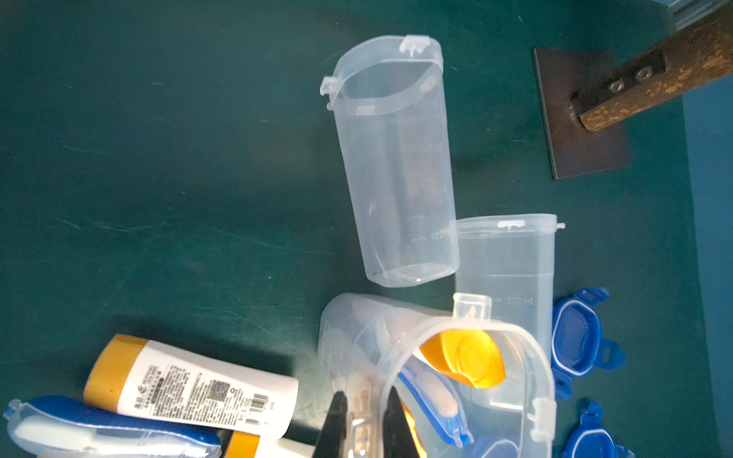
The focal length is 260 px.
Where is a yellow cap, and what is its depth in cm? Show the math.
Position in the image: (113, 366)
Edge pixels: (96, 362), (127, 377)
Size in the image = √((127 - 96)² + (377 - 362)²) = 34 px
Real size ≈ 1.9 cm
Distance = focal length × real size / size in the image = 260 × 1.9 / 34 = 14.5 cm
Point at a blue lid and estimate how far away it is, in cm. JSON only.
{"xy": [581, 349], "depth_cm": 30.3}
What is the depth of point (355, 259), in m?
0.218
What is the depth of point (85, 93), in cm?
16.5
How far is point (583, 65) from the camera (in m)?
0.307
